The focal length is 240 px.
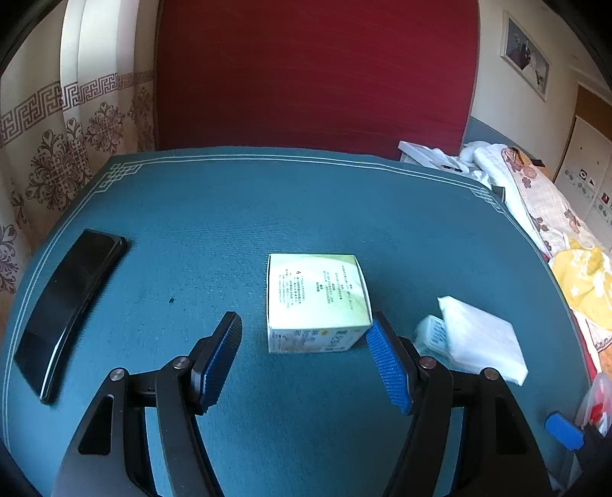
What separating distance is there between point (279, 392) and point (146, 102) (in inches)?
38.99

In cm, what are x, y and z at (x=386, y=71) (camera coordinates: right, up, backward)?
(40.0, 87.1, -79.0)

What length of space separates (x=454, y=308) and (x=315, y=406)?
0.104 m

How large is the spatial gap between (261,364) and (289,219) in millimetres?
137

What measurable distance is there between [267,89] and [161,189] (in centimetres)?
80.2

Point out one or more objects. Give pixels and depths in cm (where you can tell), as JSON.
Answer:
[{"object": "teal table mat", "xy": [267, 206], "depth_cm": 23.0}, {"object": "black phone", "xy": [66, 306]}]

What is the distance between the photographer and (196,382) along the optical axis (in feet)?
0.215

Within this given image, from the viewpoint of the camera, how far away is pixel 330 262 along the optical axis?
0.126 meters

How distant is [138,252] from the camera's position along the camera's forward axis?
16.9 centimetres

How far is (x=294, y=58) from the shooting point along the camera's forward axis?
698 millimetres

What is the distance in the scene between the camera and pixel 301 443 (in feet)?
0.322

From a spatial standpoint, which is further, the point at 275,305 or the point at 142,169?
the point at 142,169

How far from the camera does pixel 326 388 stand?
0.401 feet

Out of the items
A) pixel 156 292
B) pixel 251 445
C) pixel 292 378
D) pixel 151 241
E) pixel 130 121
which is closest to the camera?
pixel 251 445

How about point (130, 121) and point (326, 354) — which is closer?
point (326, 354)

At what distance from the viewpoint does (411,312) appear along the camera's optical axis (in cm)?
16.4

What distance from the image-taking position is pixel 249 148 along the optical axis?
0.329 meters

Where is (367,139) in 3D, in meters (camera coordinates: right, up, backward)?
(0.322, 0.574, -1.016)
